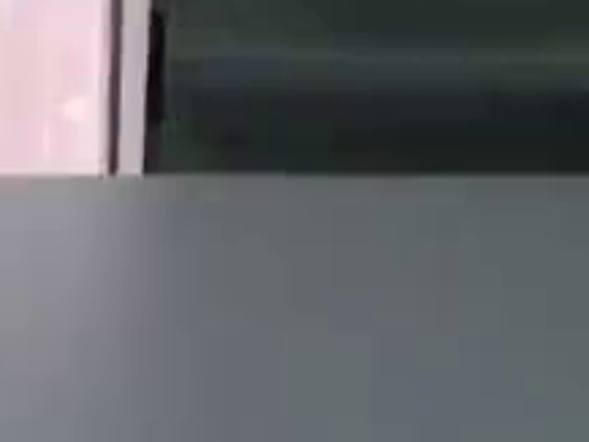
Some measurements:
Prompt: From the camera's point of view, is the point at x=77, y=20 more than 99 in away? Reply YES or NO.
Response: NO

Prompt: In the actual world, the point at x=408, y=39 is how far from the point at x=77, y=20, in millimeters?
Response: 629 mm

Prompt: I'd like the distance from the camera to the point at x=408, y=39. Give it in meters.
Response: 1.124 m

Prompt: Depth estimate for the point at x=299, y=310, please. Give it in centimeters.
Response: 36.6 cm

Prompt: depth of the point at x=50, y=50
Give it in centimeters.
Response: 151.9 cm

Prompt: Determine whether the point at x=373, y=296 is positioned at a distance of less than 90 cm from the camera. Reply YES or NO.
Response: YES

